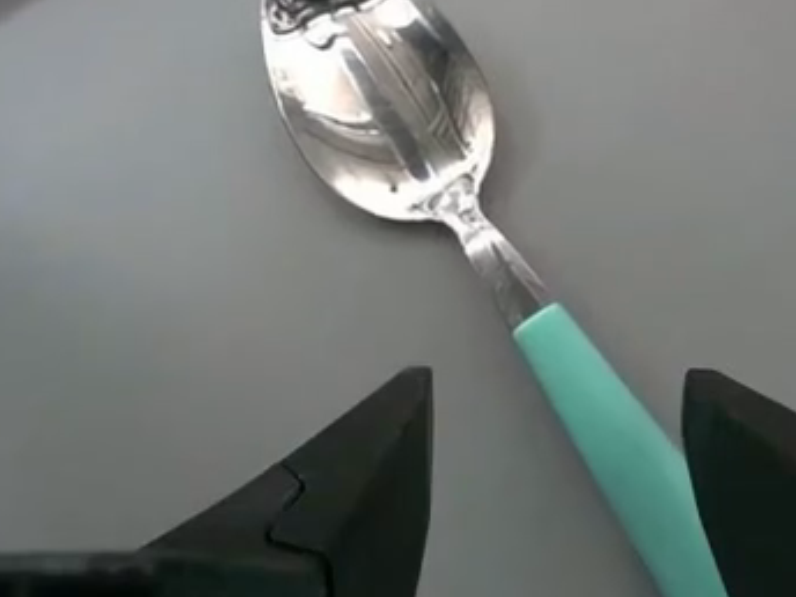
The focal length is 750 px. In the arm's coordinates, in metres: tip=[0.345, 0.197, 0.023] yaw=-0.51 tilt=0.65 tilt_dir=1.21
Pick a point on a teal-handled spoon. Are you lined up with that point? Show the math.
Teal-handled spoon: pixel (614, 433)
Going straight down, the gripper lands at: (564, 410)
Offset right in the picture ≈ 0.008 m
Offset up in the picture ≈ -0.004 m
Picture right, in the arm's axes = (cos(yaw), sin(yaw)) = (cos(-0.51), sin(-0.51)) = (0.873, -0.488)
Picture up, in the arm's axes = (-sin(yaw), cos(yaw)) = (0.488, 0.873)
Move = offset right × picture right + offset up × picture up = 0.008 × (0.873, -0.488) + (-0.004) × (0.488, 0.873) = (0.005, -0.007) m
Goal = tip + move = (0.345, 0.197) + (0.005, -0.007) = (0.350, 0.190) m
Distance to move = √(0.005² + (-0.007)²) = 0.009 m
Lined up (within 0.02 m)? 0.009 < 0.02, so yes
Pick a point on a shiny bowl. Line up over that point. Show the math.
Shiny bowl: pixel (376, 72)
Going straight down, the gripper lands at: (564, 410)
Offset right in the picture ≈ -0.033 m
Offset up in the picture ≈ 0.064 m
Picture right, in the arm's axes = (cos(yaw), sin(yaw)) = (cos(-0.51), sin(-0.51)) = (0.873, -0.488)
Picture up, in the arm's axes = (-sin(yaw), cos(yaw)) = (0.488, 0.873)
Move = offset right × picture right + offset up × picture up = -0.033 × (0.873, -0.488) + 0.064 × (0.488, 0.873) = (0.002, 0.072) m
Goal = tip + move = (0.345, 0.197) + (0.002, 0.072) = (0.347, 0.269) m
Distance to move = √(0.002² + 0.072²) = 0.072 m
Lined up before moving (within 0.02 m)? 0.072 ≥ 0.02, so no
